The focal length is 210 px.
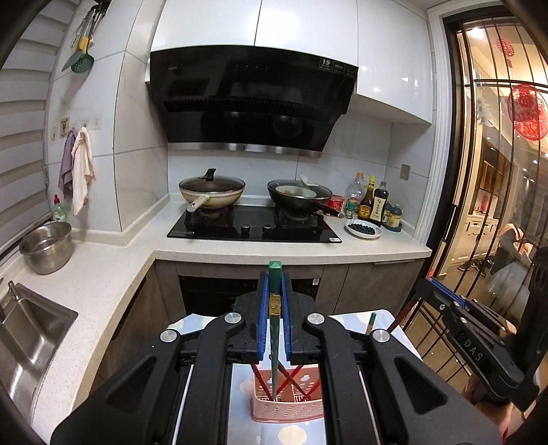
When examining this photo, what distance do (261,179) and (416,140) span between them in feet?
3.269

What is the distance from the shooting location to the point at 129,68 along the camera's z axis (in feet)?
1.601

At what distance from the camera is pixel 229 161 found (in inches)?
46.68

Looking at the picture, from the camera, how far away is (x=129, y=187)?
2.333 feet

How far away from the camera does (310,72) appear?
70.3 centimetres

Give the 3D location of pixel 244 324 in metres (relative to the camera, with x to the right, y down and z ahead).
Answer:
(-0.011, 0.039, 0.074)

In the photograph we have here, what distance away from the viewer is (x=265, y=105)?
2.873 ft

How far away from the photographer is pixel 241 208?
1.196m

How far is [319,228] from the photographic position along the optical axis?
1.005 meters

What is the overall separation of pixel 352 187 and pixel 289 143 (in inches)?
20.04

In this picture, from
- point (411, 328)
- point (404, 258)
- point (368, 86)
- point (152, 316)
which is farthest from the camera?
point (411, 328)

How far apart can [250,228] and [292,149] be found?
522 mm

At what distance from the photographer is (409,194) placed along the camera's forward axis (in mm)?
1090

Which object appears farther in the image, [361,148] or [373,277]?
[361,148]

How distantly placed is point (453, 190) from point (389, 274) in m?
0.589

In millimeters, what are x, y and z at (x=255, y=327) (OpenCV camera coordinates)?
(-7, 40, 73)

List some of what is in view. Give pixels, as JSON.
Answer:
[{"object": "pink utensil basket", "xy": [287, 411]}, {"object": "green chopstick", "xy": [274, 346]}, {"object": "black hob", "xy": [253, 225]}]

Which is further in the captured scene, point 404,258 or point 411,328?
point 411,328
